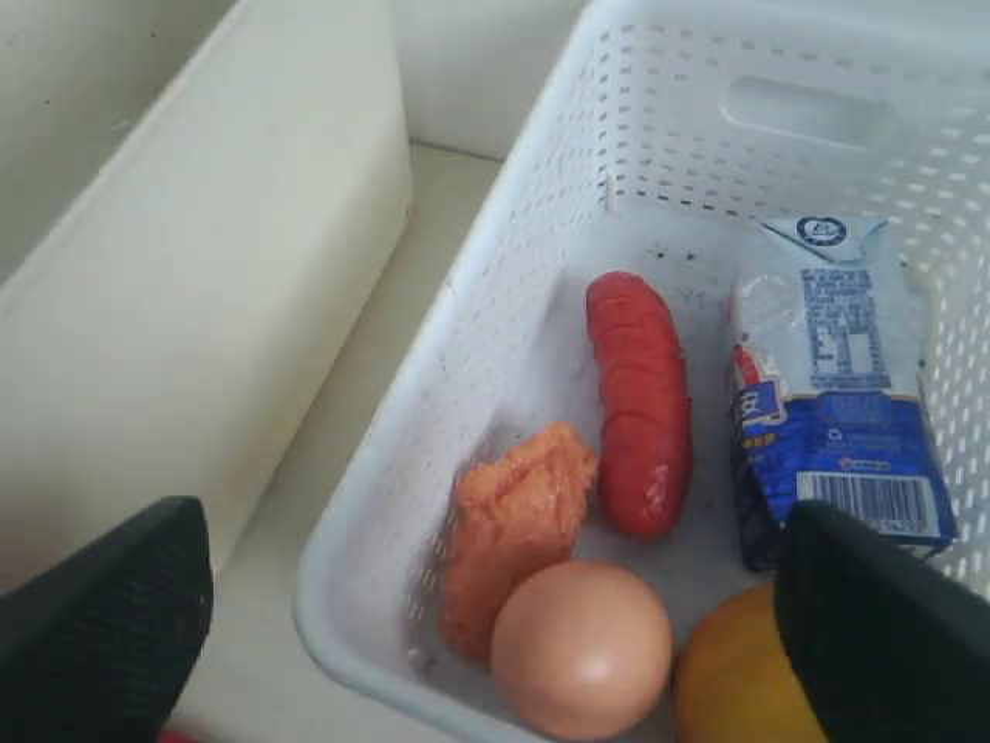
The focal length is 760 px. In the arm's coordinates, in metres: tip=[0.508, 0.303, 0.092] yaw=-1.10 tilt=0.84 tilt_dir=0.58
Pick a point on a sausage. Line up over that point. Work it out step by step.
Sausage: at (647, 452)
Where the gripper would land: (525, 618)
Offset right in the picture: about 0.035 m
Offset up in the picture: about 0.048 m
Picture right, in the arm's axes = (cos(yaw), sin(yaw)) = (cos(-1.10), sin(-1.10)) = (0.454, -0.891)
Picture up, in the arm's axes = (-sin(yaw), cos(yaw)) = (0.891, 0.454)
Move = offset right * picture right + offset up * picture up = 0.035 * (0.454, -0.891) + 0.048 * (0.891, 0.454) = (0.059, -0.009) m
New position = tip + move = (0.508, 0.303) + (0.059, -0.009) = (0.567, 0.294) m
Distance to move = sqrt(0.059^2 + (-0.009)^2) = 0.060 m
Lined up before the move (within 0.02 m)? 0.060 >= 0.02, so no
